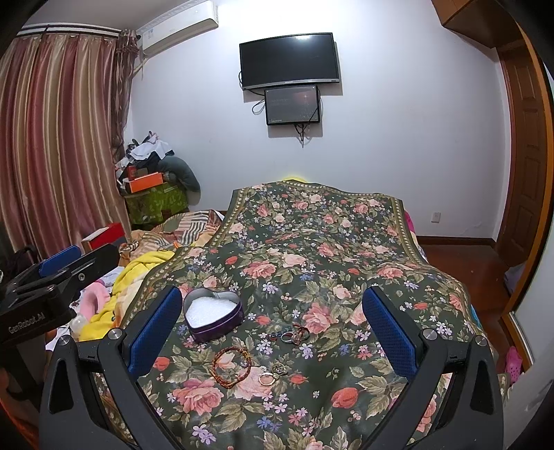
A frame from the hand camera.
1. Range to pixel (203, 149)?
67.8 in.
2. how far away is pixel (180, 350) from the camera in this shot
10.2 in.
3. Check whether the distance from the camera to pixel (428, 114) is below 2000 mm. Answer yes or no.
Yes.
